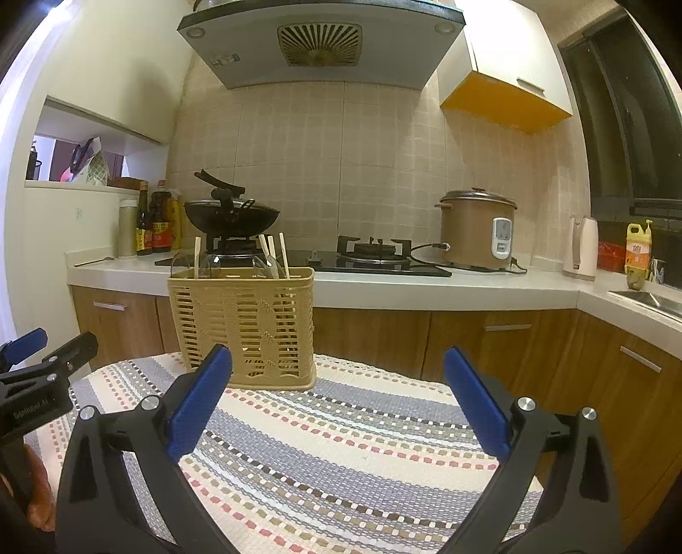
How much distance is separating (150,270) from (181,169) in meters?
0.754

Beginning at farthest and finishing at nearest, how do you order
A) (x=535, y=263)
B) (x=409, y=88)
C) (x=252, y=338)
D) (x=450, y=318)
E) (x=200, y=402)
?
(x=535, y=263), (x=409, y=88), (x=450, y=318), (x=252, y=338), (x=200, y=402)

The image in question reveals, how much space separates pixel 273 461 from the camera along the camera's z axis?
194 mm

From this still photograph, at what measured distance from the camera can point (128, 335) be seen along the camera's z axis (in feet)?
1.657

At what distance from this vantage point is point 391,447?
215 mm

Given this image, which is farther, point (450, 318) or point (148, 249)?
point (148, 249)

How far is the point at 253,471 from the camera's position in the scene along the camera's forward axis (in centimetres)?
17.8

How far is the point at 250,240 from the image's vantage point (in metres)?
0.794

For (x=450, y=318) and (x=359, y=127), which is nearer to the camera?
(x=450, y=318)

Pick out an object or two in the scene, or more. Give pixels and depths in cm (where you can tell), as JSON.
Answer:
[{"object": "basket", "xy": [245, 328], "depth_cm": 29.0}, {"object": "brown rice cooker", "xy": [475, 227], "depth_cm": 71.2}, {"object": "black wok", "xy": [232, 217], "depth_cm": 64.9}, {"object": "cloth", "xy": [341, 447], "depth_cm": 21.8}, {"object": "sink", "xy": [648, 298]}, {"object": "white kettle", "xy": [582, 247]}]

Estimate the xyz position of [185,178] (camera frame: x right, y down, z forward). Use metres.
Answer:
(-0.706, -0.453, 0.988)

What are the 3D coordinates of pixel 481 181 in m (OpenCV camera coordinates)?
(0.639, -0.431, 1.005)

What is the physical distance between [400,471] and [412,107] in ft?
4.016

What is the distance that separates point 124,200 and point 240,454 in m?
0.847

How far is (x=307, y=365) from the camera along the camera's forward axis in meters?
0.313

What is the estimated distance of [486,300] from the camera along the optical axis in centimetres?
47.8

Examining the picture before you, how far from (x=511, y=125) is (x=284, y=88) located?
3.577 feet

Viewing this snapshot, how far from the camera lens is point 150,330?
1.653 ft
